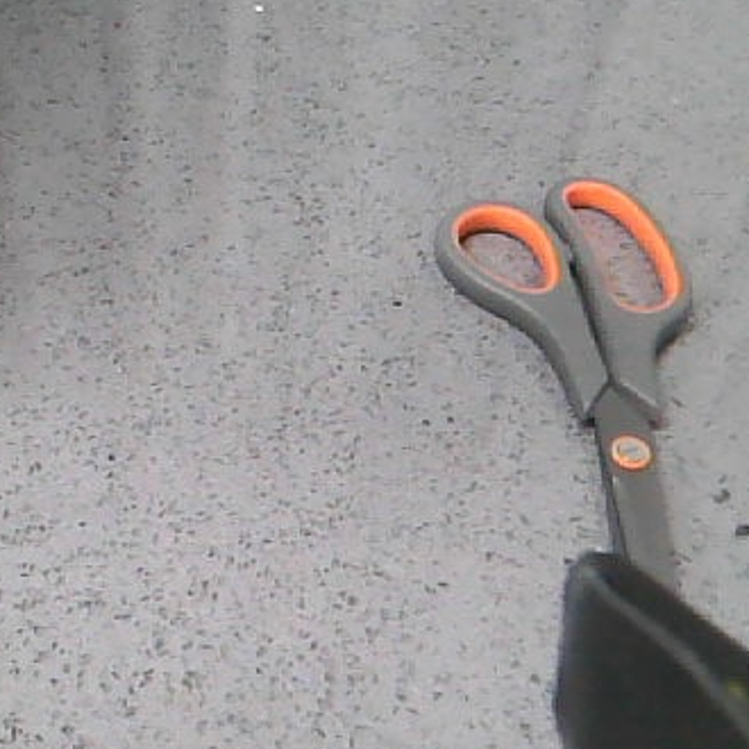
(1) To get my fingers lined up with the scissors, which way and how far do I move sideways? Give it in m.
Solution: Estimate: 0.117 meters to the right.
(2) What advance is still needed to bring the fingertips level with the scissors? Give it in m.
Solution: Still 0.220 meters.
